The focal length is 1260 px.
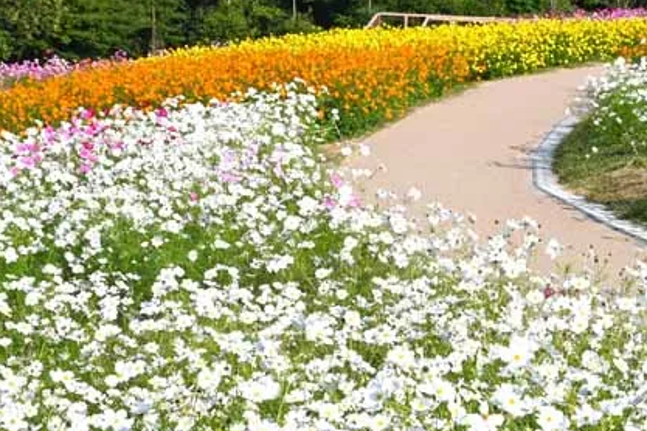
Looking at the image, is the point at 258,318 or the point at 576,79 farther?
the point at 576,79

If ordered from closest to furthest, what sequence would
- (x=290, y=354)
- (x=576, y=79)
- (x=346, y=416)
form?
(x=346, y=416) < (x=290, y=354) < (x=576, y=79)

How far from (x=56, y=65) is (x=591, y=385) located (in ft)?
78.1

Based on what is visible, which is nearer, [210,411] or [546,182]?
[210,411]

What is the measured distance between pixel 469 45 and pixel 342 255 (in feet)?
51.2

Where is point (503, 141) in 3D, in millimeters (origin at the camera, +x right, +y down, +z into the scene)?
(2059, -845, 14282)

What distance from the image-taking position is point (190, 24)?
133 feet

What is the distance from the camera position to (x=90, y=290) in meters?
7.17

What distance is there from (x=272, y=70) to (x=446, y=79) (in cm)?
400

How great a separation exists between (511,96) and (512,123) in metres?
3.06

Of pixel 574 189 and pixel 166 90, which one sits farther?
pixel 166 90

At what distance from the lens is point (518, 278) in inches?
254

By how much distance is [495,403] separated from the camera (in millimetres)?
3689

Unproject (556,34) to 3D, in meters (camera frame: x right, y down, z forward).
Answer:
(4.48, -3.49, 23.95)

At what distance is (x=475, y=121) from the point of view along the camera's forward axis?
633 inches

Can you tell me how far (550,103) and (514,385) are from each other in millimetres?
14211

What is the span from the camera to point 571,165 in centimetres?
1205

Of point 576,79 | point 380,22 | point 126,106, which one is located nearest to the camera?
point 126,106

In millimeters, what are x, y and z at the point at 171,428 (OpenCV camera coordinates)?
(-504, 713, 4261)

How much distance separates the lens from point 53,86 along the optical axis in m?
16.6

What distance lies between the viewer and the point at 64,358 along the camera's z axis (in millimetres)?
5855

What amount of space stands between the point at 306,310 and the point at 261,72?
1005 cm

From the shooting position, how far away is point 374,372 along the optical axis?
4858 millimetres
